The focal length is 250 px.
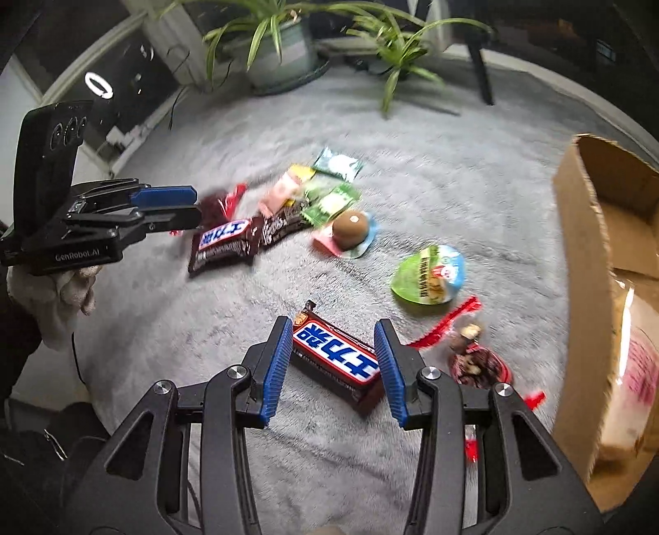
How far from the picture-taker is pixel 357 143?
233 millimetres

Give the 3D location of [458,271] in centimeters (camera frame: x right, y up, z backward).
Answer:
(7.7, -0.6, -13.9)

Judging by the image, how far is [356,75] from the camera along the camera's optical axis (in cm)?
31.0

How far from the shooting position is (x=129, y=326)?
227 millimetres

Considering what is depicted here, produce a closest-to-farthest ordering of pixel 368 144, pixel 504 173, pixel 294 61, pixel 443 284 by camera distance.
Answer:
pixel 443 284
pixel 504 173
pixel 368 144
pixel 294 61

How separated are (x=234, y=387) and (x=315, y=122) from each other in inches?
11.32

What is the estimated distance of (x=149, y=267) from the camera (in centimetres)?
25.4

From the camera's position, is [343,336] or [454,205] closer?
[343,336]

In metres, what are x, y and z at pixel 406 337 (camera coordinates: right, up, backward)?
(0.048, -0.047, -0.150)

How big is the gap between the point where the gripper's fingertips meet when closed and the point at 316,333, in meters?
0.025

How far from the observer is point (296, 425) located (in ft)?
0.476

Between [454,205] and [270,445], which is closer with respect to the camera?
[270,445]

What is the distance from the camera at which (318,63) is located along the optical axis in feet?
1.093

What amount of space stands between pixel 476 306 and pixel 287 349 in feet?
0.367

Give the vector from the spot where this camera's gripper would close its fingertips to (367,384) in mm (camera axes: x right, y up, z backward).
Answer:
(20, -34, -2)

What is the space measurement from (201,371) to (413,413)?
0.183 metres

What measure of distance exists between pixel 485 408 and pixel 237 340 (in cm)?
17.4

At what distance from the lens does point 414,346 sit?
0.468 ft

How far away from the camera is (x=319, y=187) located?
21.7 cm

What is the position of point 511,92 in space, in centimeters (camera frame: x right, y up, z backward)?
(24.3, 22.8, -21.5)

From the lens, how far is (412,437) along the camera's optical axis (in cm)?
12.2

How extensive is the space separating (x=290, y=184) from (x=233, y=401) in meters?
0.193

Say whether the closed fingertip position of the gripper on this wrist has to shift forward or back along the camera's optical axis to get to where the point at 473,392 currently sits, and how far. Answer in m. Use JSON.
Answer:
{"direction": "back", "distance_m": 0.058}

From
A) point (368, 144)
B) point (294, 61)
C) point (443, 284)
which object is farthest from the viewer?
point (294, 61)

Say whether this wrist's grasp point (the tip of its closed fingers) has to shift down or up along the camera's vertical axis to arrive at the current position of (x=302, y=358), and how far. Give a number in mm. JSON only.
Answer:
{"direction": "down", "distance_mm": 30}

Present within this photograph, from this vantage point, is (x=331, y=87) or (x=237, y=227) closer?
(x=237, y=227)

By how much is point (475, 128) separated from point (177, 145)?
0.499 meters
